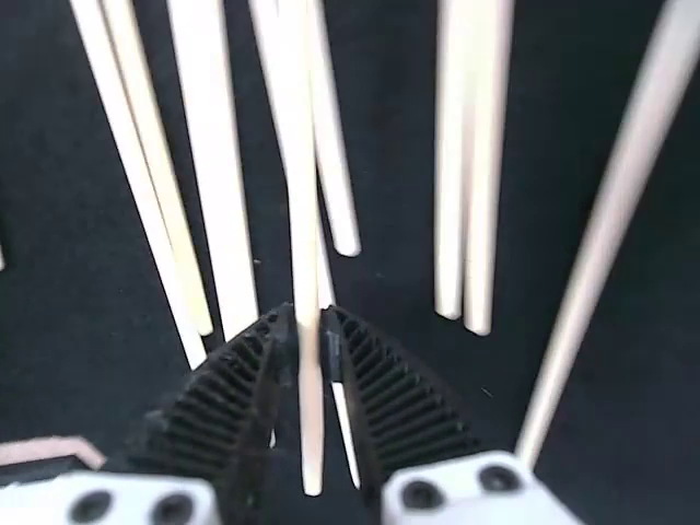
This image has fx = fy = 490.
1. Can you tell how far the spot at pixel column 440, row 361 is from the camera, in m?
0.171 meters.
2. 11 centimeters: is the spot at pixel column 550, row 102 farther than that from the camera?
Yep.
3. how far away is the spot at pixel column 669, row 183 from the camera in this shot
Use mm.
158 millimeters.
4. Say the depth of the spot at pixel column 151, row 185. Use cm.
14.2 centimeters.
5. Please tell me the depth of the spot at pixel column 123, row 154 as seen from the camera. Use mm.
138 millimeters.
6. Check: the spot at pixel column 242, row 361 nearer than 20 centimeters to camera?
Yep.
